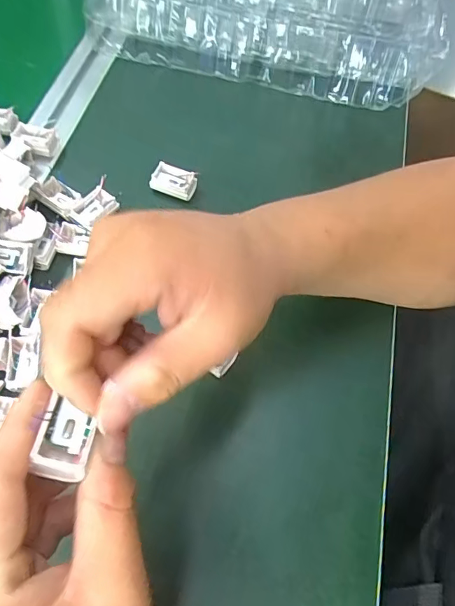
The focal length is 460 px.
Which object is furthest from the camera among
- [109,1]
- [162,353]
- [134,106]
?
[134,106]

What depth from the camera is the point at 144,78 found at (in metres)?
0.467

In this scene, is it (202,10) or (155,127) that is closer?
(202,10)

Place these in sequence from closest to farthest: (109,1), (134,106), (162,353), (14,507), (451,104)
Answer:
1. (14,507)
2. (162,353)
3. (109,1)
4. (134,106)
5. (451,104)

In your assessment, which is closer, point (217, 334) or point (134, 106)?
point (217, 334)

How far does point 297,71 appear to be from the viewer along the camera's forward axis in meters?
0.456

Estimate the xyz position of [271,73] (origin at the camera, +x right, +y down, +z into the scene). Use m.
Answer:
(0.043, -0.226, 0.451)

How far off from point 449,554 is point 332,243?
232 millimetres

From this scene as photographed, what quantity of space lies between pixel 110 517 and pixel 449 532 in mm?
262

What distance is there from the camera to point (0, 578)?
0.139 m

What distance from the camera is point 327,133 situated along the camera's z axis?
18.71 inches

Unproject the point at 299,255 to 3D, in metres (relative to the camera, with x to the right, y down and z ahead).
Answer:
(0.036, -0.024, 0.230)

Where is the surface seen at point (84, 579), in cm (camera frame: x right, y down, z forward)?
(-4.9, 9.4, 15.5)

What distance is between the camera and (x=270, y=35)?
0.431 metres

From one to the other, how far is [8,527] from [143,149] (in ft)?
1.502

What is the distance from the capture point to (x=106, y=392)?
17.6cm

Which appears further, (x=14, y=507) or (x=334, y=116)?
(x=334, y=116)

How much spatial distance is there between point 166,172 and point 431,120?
1.012m

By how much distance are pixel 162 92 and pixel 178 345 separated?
378mm

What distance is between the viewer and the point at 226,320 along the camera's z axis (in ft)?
0.617

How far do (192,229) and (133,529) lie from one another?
0.385 ft

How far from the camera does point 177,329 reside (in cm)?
18.7

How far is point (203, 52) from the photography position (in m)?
0.447
